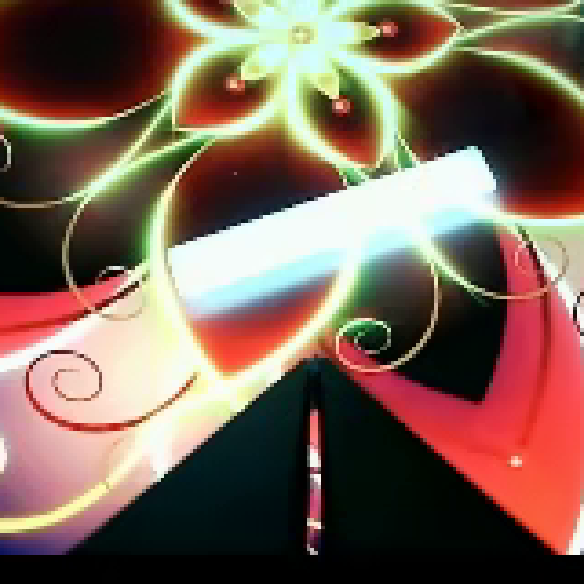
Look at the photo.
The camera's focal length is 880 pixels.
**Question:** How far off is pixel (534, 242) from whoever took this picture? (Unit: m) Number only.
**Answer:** 0.22

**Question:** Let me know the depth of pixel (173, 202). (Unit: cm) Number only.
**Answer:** 21

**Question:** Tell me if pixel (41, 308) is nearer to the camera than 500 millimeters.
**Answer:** yes

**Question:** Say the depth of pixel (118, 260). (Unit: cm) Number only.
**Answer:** 20

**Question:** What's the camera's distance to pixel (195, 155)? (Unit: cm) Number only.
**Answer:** 21

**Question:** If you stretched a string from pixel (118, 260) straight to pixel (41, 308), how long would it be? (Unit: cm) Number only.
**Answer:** 2

